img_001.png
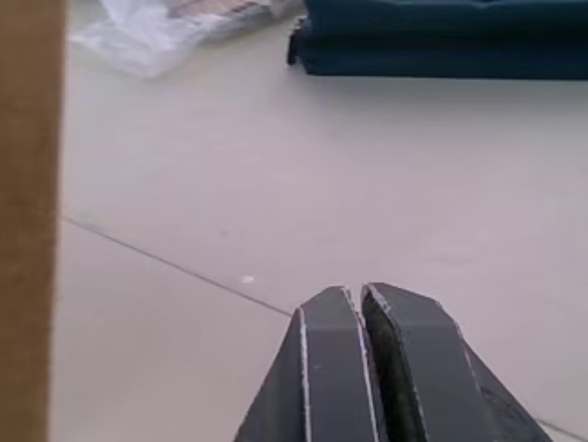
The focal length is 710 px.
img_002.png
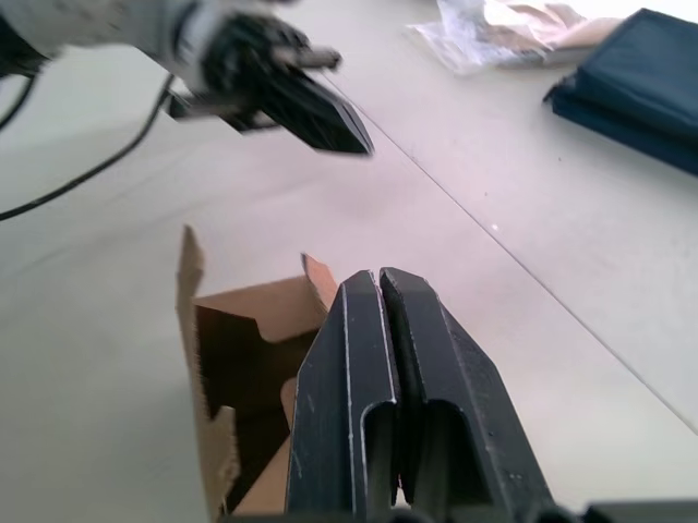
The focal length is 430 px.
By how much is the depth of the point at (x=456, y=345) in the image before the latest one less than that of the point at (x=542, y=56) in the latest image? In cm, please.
42.4
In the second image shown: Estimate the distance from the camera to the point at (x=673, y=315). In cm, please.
28.8
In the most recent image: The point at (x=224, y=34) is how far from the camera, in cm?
22.5
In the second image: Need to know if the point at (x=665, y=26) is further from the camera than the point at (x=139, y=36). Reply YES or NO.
YES
